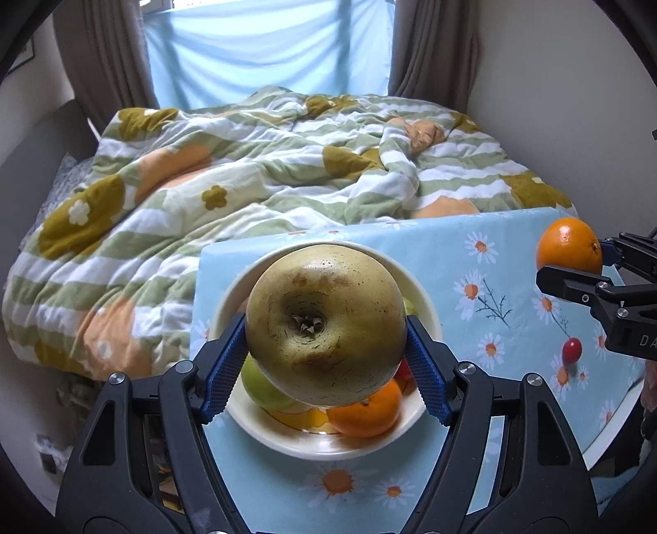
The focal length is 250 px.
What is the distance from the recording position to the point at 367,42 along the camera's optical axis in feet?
3.33

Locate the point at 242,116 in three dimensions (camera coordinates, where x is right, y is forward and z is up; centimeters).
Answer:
(-28.0, 72.3, 44.7)

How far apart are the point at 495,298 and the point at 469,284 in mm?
39

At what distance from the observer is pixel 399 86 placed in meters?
1.14

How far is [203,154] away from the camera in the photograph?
654 millimetres

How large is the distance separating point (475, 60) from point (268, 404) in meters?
1.53

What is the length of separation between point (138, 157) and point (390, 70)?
1280mm

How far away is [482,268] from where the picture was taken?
27.3cm

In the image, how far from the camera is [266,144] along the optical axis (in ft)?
2.34

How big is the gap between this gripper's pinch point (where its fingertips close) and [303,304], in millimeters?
50

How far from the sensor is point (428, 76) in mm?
1048

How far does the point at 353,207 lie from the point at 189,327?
0.40 m

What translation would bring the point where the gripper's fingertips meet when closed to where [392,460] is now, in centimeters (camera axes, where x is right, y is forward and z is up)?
(5.7, 2.5, -14.5)

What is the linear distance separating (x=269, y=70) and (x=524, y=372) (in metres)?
1.48

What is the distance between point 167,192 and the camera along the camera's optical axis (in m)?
0.55

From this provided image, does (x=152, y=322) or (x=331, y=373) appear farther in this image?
(x=152, y=322)

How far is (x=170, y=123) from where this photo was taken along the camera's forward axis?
628 millimetres

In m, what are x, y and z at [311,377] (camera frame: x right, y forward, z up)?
(-0.005, 0.077, -0.042)

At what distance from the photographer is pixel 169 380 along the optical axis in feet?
0.20

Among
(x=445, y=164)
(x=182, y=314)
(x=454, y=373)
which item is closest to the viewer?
(x=454, y=373)

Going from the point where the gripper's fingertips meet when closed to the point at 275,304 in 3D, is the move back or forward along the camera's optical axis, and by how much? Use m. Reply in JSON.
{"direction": "back", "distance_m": 0.046}

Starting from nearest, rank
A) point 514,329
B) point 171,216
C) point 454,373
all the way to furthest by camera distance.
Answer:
1. point 454,373
2. point 514,329
3. point 171,216

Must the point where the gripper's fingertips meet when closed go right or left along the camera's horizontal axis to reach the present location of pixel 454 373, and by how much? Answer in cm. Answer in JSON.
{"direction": "right", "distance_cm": 4.2}

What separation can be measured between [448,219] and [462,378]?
309 mm

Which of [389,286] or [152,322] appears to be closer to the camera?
[389,286]

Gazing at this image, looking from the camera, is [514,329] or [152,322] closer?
[514,329]

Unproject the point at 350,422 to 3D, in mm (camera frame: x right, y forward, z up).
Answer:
(16, 143, -117)
